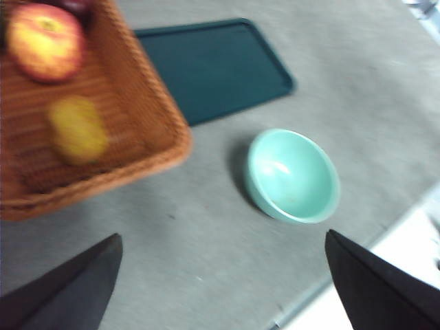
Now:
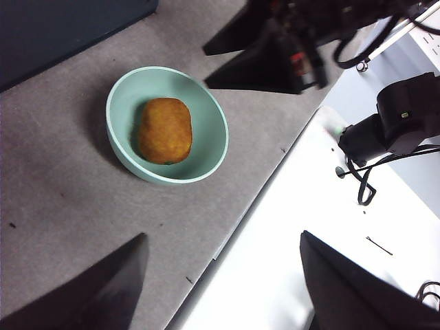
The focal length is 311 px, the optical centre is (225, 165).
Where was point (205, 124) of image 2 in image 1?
[319, 183]
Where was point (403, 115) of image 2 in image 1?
out of view
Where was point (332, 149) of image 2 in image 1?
[436, 242]
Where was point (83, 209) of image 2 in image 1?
[216, 221]
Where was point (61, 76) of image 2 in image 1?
[223, 127]
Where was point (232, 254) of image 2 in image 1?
[320, 302]
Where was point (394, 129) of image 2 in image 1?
out of view
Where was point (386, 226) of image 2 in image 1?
out of view
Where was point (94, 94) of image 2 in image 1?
[240, 143]
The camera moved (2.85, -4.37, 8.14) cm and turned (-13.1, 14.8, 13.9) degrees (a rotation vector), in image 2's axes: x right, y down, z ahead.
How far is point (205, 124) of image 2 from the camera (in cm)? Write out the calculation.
Match in image 1: (319, 183)
Lens distortion: small
Corrected for the turn = (319, 183) rotated by (13.1, -14.8, -13.9) degrees = (230, 99)
Disparity in x = 230 − 205 = 25 px
Pixels from centre = 230 − 225 = 5 px
Depth = (focal length × move right − pixels from centre × move ahead) / disparity = (311 × 2.85 − 5 × 8.14) / 25 = (886.35 − 40.7) / 25 = 845.65 / 25 = 33.8 cm
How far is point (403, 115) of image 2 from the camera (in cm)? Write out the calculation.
Match in image 1: out of view, so can't triangulate
Depth by eye ≈ 38.0 cm
